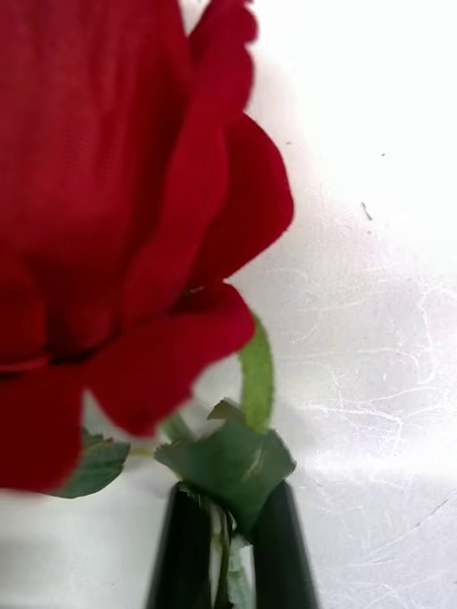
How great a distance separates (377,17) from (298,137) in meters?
0.03

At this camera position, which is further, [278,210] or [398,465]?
[398,465]

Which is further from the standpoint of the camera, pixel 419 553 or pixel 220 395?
pixel 419 553

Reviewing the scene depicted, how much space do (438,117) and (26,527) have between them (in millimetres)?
153

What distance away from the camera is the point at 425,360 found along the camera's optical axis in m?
0.10

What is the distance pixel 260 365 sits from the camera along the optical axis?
0.313 feet

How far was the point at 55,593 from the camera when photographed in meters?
0.12

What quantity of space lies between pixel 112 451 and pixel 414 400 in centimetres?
8.2

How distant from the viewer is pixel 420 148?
0.08m

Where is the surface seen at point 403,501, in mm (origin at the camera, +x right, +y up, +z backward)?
(55, -60, -113)

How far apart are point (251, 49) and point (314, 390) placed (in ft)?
0.27

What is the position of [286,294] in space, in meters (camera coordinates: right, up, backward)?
(0.015, 0.003, -0.091)

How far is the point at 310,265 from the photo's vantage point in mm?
89

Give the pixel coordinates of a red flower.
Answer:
[123, 237]

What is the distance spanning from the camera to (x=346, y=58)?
0.250 ft

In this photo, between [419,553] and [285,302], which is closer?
[285,302]

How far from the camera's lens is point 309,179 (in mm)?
83

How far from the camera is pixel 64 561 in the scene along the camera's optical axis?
0.11 meters
